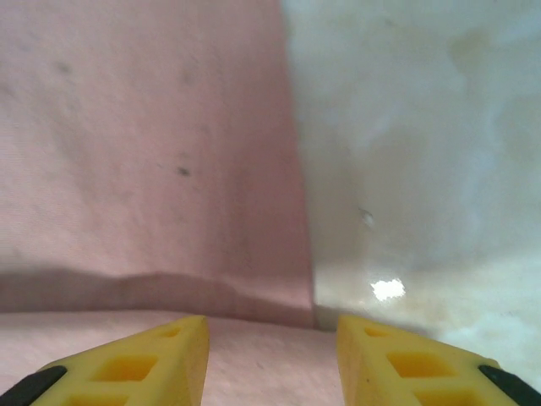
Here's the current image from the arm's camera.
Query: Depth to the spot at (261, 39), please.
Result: 3.9 inches
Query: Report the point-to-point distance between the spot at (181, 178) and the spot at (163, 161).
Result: 0.3 inches
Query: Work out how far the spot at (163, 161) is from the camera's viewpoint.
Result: 4.3 inches
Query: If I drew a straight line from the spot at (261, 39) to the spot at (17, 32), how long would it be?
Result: 3.0 inches
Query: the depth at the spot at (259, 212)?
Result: 4.4 inches
